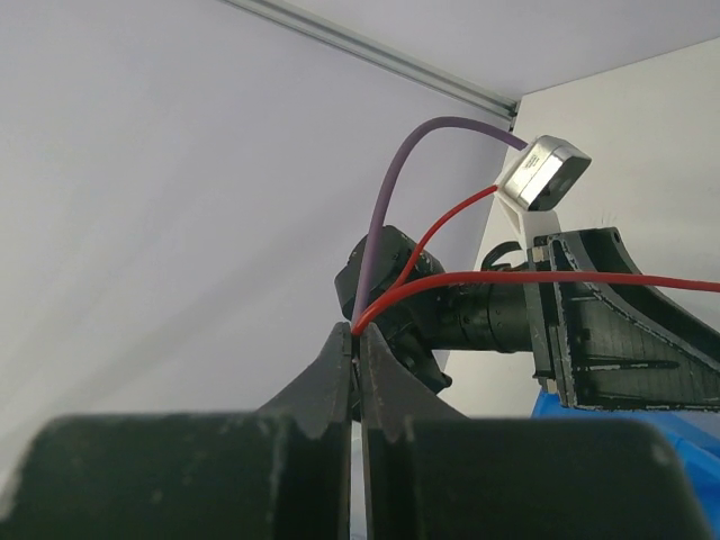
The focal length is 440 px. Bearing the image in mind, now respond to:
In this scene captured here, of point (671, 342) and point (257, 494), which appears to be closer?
point (257, 494)

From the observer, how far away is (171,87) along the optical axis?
698mm

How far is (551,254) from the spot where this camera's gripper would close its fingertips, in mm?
155

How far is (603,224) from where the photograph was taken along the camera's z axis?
603 millimetres

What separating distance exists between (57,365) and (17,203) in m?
0.27

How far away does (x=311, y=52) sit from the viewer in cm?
75.6

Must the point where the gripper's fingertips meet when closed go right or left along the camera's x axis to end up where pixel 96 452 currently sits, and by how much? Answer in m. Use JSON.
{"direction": "left", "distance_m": 0.018}

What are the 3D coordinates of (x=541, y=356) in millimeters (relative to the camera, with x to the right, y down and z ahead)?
(110, 49, 266)

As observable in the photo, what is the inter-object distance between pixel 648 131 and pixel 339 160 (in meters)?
0.48

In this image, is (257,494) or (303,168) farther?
(303,168)

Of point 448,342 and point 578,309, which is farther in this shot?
point 448,342

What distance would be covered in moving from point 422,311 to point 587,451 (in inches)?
11.17

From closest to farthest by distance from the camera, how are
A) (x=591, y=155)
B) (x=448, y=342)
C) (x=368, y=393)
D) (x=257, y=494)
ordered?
(x=257, y=494)
(x=368, y=393)
(x=448, y=342)
(x=591, y=155)

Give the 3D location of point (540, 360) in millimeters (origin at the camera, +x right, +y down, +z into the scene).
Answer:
(110, 52, 268)

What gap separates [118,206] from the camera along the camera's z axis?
704 mm

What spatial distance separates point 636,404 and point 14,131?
2.714 feet

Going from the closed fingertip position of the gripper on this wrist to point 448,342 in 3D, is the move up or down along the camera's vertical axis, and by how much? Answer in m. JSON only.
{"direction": "down", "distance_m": 0.033}

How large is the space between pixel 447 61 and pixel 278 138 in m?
0.33

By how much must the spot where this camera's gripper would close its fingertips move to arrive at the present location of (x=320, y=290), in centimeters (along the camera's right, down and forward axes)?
(-7.8, 1.1, 69.6)

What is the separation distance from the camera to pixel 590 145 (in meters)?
0.65

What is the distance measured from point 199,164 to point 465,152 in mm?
512

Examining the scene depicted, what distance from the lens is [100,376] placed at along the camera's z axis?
2.433ft

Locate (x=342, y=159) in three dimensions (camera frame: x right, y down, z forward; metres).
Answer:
(-0.035, -0.216, 0.810)

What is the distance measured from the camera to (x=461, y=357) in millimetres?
840

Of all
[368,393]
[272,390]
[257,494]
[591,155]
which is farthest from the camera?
[272,390]

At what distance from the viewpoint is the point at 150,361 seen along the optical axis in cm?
76.4

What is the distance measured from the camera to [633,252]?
553 millimetres
